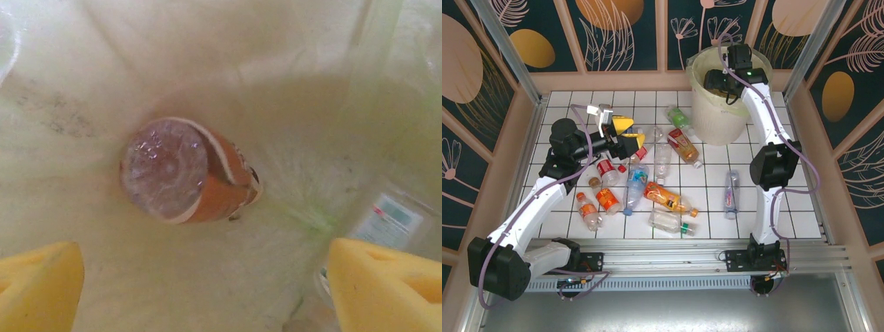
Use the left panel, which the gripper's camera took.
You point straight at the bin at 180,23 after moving 1 cm to the left and 5 cm up.
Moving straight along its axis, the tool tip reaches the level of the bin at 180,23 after 10 cm.
